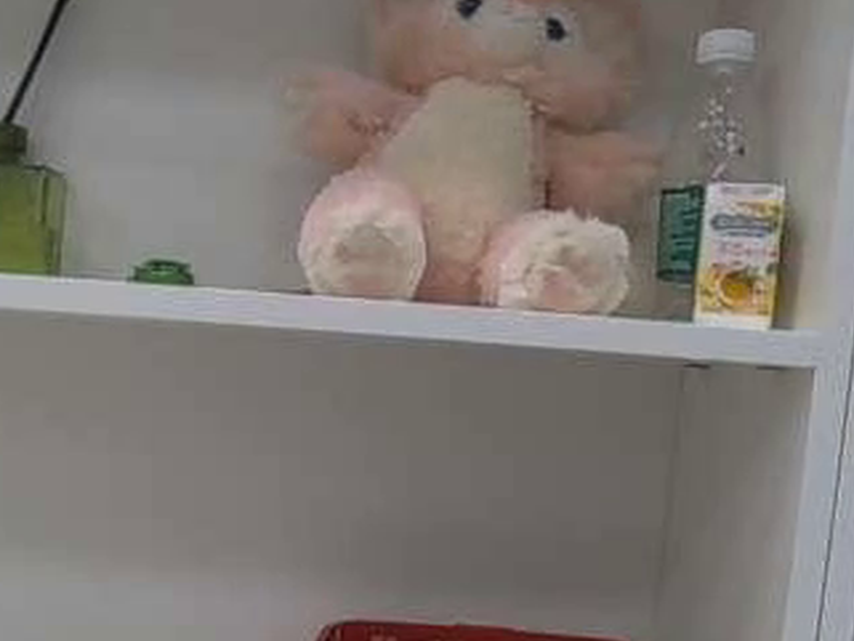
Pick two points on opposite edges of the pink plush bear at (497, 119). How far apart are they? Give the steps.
Actual size ~ 20.4 cm
Edges: (301, 105), (606, 127)
Size in pixels = sqrt((606 - 301)**2 + (127 - 105)**2) = 306 px
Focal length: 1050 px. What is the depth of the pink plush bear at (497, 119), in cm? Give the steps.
Distance from the camera = focal length * actual size / size in pixels = 1050 * 20.4 / 306 = 70.0 cm
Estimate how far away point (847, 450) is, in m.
0.545
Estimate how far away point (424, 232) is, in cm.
63.2
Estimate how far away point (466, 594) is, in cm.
79.9
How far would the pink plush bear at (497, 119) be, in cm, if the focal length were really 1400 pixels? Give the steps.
Distance from the camera = focal length * actual size / size in pixels = 1400 * 20.4 / 306 = 93.3 cm
